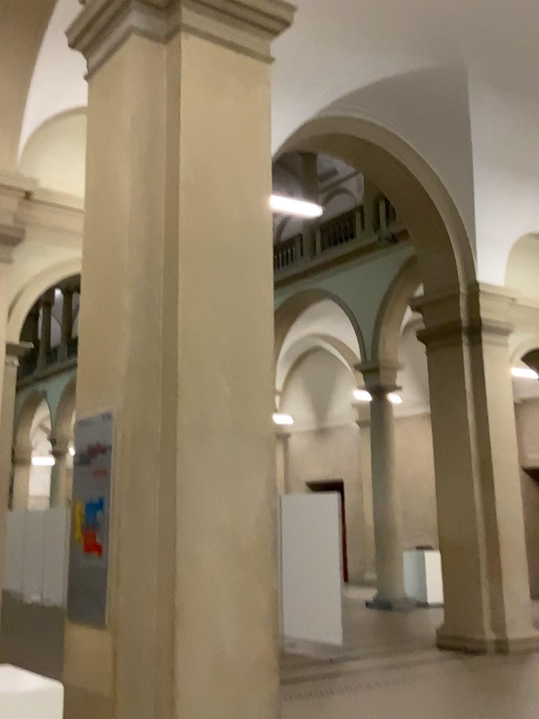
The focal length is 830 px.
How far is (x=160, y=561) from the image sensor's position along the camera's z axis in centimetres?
358

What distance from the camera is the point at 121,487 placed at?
3.68 metres

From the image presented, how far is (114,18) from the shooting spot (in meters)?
4.17

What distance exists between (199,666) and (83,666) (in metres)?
0.54

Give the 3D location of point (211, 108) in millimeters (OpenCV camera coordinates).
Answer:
(-286, -1230, 3998)

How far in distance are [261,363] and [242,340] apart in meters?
0.15

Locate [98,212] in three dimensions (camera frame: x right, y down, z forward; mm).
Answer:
(-857, -735, 4111)

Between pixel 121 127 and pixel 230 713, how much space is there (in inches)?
108

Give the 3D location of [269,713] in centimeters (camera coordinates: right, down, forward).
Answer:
(0, 151, 363)

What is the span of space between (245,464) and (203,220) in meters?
1.15

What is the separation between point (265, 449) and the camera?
3837mm

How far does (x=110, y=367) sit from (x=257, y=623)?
131 cm

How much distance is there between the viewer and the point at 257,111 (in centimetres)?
413

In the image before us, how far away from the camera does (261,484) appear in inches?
149

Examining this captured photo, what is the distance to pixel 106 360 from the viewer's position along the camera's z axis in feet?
12.7

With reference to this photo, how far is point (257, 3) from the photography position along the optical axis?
4.18 metres

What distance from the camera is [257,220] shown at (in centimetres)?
400
